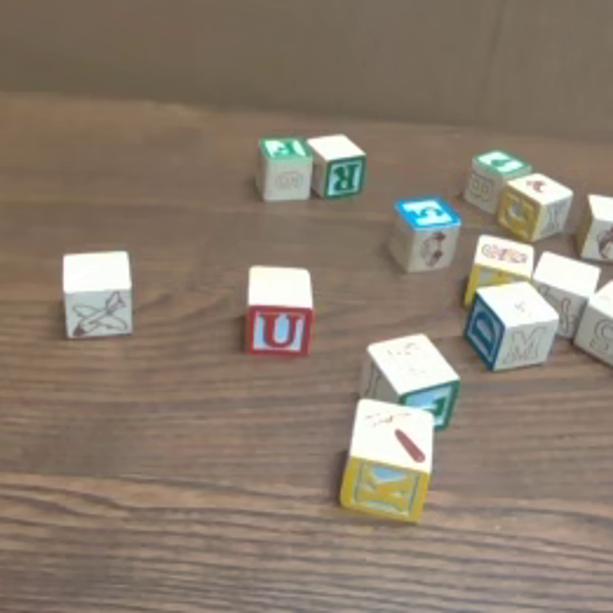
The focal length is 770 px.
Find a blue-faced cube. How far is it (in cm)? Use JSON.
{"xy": [409, 376], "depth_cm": 31.2}
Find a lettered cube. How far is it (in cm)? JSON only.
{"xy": [388, 470], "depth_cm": 27.3}
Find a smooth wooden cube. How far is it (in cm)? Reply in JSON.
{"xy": [95, 273], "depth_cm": 35.2}
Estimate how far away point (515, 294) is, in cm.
36.5
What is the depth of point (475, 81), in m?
0.61
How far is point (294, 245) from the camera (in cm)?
44.3
